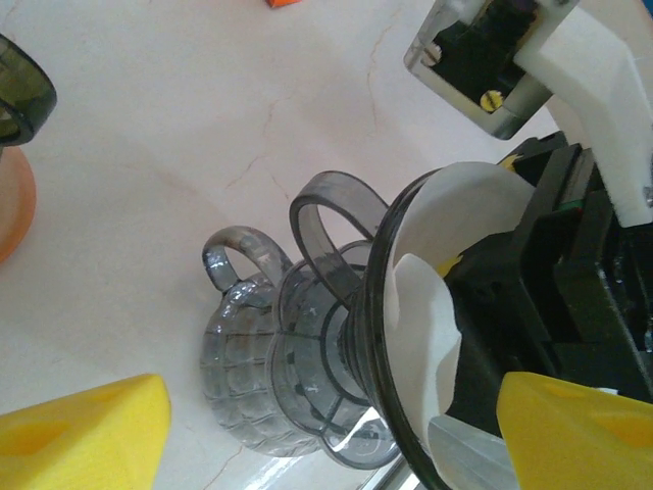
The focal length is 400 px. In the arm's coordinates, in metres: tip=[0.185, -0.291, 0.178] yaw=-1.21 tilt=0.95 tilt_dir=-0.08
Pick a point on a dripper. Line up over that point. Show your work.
Dripper: at (380, 267)
Where the gripper would land: (186, 400)
Offset right in the image ≈ 0.009 m
Offset up in the image ≈ 0.029 m
Image right, in the arm's axes = (cos(yaw), sin(yaw)) = (cos(-1.21), sin(-1.21)) = (0.353, -0.936)
Image up, in the arm's axes = (-sin(yaw), cos(yaw)) = (0.936, 0.353)
Move = offset right * image right + offset up * image up = 0.009 * (0.353, -0.936) + 0.029 * (0.936, 0.353) = (0.030, 0.002) m
Goal = tip + move = (0.185, -0.291) + (0.030, 0.002) = (0.215, -0.289) m
Length of the move = sqrt(0.030^2 + 0.002^2) = 0.030 m
Lined up before moving (within 0.02 m)? 0.030 >= 0.02, so no
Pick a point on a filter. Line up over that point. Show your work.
Filter: at (427, 306)
Where the gripper would land: (186, 400)
Offset right in the image ≈ 0.019 m
Offset up in the image ≈ 0.020 m
Image right, in the arm's axes = (cos(yaw), sin(yaw)) = (cos(-1.21), sin(-1.21)) = (0.353, -0.936)
Image up, in the arm's axes = (-sin(yaw), cos(yaw)) = (0.936, 0.353)
Move = offset right * image right + offset up * image up = 0.019 * (0.353, -0.936) + 0.020 * (0.936, 0.353) = (0.025, -0.011) m
Goal = tip + move = (0.185, -0.291) + (0.025, -0.011) = (0.210, -0.302) m
Length of the move = sqrt(0.025^2 + (-0.011)^2) = 0.027 m
Lined up before moving (within 0.02 m)? 0.027 >= 0.02, so no
